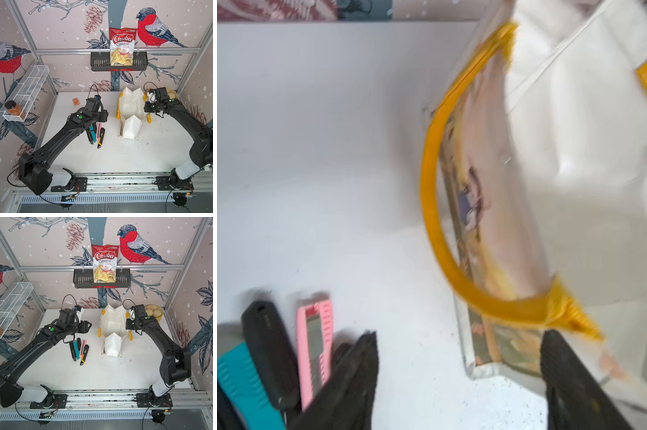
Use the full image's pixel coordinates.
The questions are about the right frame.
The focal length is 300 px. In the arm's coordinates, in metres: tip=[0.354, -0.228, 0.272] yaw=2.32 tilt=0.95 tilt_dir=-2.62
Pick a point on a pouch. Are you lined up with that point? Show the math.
Pouch: at (586, 143)
Where the gripper would land if lowered straight down: (381, 333)
Gap right in the picture ~ 0.144 m
Gap up in the picture ~ 0.139 m
Picture right, in the arm's axes = (cos(yaw), sin(yaw)) = (cos(2.32), sin(2.32)) = (-0.681, 0.732)
Picture up, in the arm's axes = (-sin(yaw), cos(yaw)) = (-0.732, -0.681)
Move = gap right * picture right + gap up * picture up = 0.144 * (-0.681, 0.732) + 0.139 * (-0.732, -0.681) = (-0.200, 0.011) m
New position = tip + move = (0.354, -0.228) + (-0.200, 0.011) = (0.154, -0.217) m
Distance to move = sqrt((-0.200)**2 + 0.011**2) = 0.200 m
Lined up (within 0.02 m)? 0.200 >= 0.02, so no
